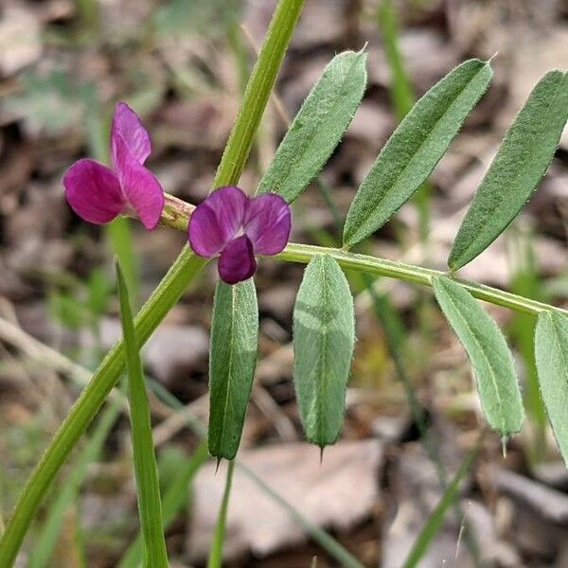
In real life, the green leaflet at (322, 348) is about 0.9 inches long.
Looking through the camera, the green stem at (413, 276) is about 7.6 inches away.
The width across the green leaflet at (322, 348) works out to 0.3 inches.
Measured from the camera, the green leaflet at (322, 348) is 7.3 inches away.
